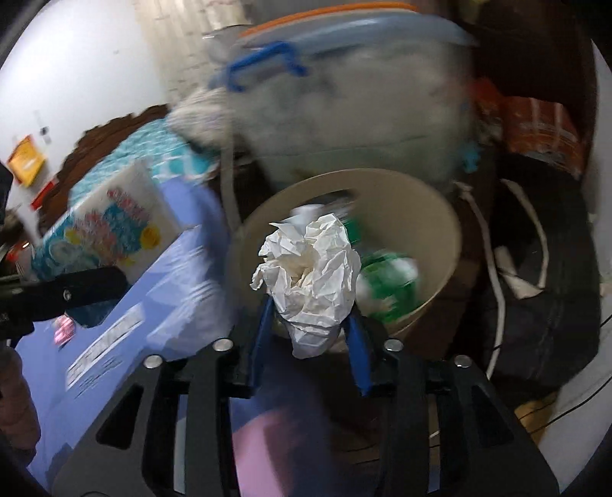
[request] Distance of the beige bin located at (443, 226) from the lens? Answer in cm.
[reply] 18.2
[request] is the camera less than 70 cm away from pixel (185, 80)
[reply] nope
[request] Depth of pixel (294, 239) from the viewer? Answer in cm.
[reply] 12.0
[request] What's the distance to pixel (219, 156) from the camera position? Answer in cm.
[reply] 62.1
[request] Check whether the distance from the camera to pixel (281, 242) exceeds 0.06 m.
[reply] yep
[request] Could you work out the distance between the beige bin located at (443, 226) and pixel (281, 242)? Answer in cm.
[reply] 14.8
